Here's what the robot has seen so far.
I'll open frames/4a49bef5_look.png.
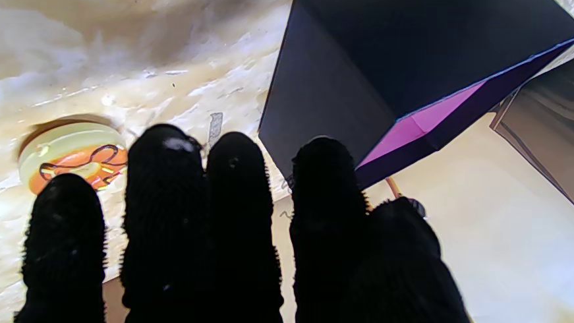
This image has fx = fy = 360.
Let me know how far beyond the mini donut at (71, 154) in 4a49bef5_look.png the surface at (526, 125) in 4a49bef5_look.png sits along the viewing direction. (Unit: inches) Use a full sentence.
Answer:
Compared with the mini donut at (71, 154) in 4a49bef5_look.png, the surface at (526, 125) in 4a49bef5_look.png is farther from the lens by 22.5 inches.
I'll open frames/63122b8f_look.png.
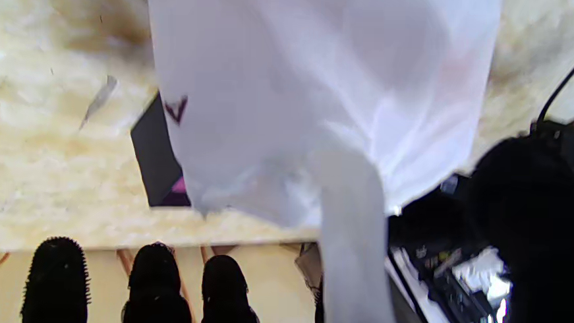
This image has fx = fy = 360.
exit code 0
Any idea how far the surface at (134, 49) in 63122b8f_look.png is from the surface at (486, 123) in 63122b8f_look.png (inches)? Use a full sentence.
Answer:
The distance from the surface at (134, 49) in 63122b8f_look.png to the surface at (486, 123) in 63122b8f_look.png is 23.1 inches.
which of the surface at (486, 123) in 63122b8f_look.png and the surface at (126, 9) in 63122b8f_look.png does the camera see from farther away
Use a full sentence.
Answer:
Between the surface at (486, 123) in 63122b8f_look.png and the surface at (126, 9) in 63122b8f_look.png, the one lying at greater depth is the surface at (486, 123) in 63122b8f_look.png.
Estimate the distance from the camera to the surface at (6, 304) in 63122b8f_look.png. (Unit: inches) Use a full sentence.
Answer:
From the lens, the surface at (6, 304) in 63122b8f_look.png is about 13.8 inches away.
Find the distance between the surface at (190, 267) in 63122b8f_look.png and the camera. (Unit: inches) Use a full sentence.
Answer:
Looking through the camera, the surface at (190, 267) in 63122b8f_look.png is about 23.0 inches away.
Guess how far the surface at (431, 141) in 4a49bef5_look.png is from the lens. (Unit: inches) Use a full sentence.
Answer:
The depth of the surface at (431, 141) in 4a49bef5_look.png is 11.5 inches.
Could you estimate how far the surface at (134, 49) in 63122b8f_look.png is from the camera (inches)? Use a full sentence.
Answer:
From where the picture was taken, the surface at (134, 49) in 63122b8f_look.png is about 9.2 inches away.
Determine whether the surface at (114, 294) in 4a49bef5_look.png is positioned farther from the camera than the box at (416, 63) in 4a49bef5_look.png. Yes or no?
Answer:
yes
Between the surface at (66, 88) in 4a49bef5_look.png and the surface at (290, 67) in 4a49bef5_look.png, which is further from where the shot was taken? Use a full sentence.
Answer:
Measured from the camera, the farther of the surface at (290, 67) in 4a49bef5_look.png and the surface at (66, 88) in 4a49bef5_look.png is the surface at (290, 67) in 4a49bef5_look.png.
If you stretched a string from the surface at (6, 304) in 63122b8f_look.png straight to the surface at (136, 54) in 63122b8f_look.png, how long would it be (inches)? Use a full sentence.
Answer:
The surface at (6, 304) in 63122b8f_look.png and the surface at (136, 54) in 63122b8f_look.png are 12.4 inches apart.
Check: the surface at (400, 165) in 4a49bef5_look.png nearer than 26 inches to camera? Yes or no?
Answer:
yes
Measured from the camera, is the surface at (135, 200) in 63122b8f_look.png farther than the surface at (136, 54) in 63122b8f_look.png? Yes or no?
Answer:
yes
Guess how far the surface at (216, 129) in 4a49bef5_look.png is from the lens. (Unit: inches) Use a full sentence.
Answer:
The estimated depth of the surface at (216, 129) in 4a49bef5_look.png from the camera is 9.2 inches.
